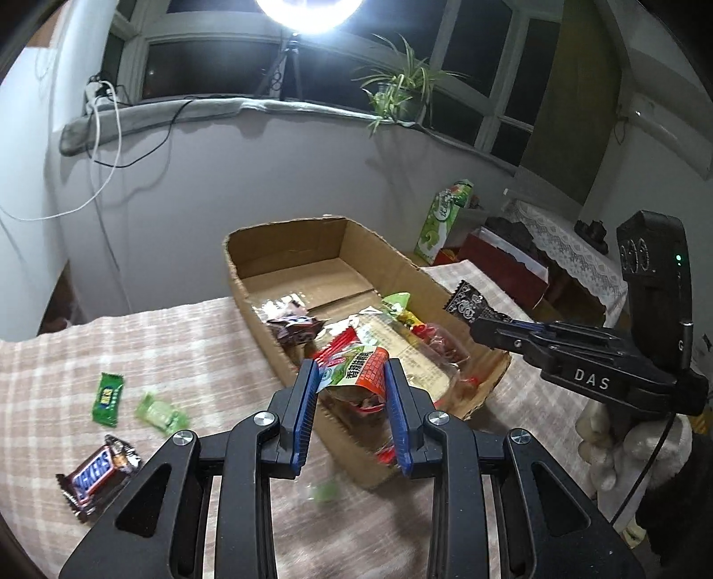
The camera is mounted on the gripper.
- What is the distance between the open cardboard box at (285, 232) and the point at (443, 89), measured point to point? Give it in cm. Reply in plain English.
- Best guess: 171.0 cm.
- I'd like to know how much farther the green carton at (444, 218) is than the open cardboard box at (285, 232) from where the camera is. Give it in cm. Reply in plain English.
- by 54.8 cm
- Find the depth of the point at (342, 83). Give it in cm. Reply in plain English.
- Roughly 53.8 cm from the viewpoint.
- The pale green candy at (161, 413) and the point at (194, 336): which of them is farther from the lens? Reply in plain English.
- Looks like the point at (194, 336).
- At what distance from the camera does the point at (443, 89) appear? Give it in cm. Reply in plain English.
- 129.5 cm or so.
